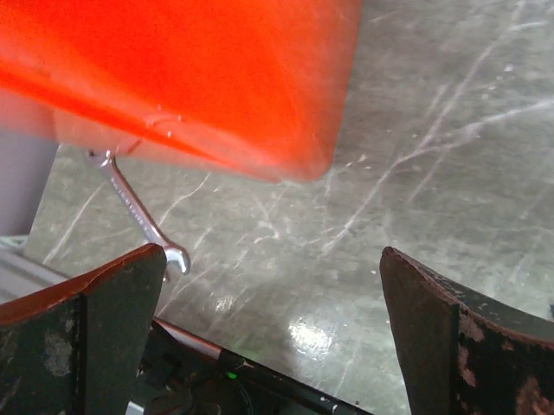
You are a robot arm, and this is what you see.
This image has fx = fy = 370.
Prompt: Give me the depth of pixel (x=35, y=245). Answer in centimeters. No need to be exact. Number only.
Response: 41

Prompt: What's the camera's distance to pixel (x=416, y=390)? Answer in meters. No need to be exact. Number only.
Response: 0.11

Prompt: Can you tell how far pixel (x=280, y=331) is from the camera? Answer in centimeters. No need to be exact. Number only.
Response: 34

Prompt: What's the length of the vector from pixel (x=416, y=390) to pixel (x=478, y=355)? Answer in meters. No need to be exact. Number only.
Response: 0.04

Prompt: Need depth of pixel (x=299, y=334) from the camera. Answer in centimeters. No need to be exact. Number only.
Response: 34

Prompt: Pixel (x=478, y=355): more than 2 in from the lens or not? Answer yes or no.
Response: yes

